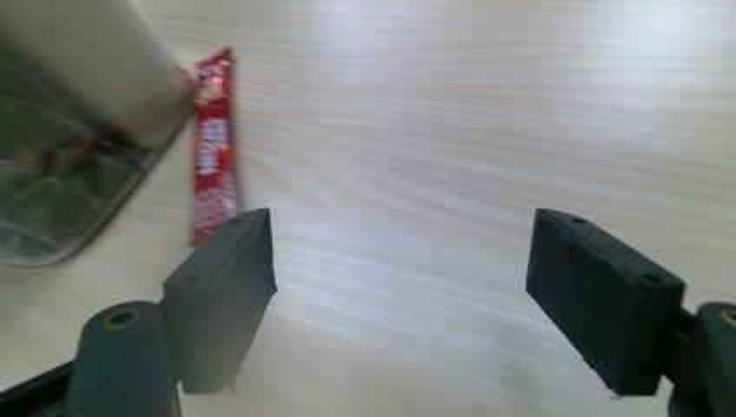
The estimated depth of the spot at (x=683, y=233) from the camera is 6 in.
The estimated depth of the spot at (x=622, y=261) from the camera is 3 in.
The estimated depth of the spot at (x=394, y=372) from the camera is 6 in.
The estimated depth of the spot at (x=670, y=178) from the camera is 6 in.
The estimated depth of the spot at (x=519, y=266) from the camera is 6 in.
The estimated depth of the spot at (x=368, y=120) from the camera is 8 in.
